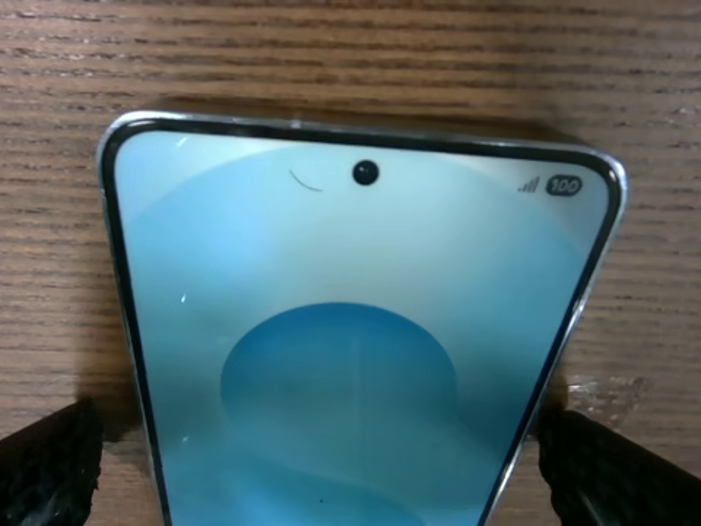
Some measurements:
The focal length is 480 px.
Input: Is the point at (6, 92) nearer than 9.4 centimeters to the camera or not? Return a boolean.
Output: True
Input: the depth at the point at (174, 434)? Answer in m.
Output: Depth: 0.087 meters.
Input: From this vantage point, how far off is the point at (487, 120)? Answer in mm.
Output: 69 millimeters or so.
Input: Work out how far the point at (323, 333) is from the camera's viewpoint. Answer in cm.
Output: It's about 7.6 centimeters away.
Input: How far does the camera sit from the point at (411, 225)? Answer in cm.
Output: Around 6.7 centimeters.
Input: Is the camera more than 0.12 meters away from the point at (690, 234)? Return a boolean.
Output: False
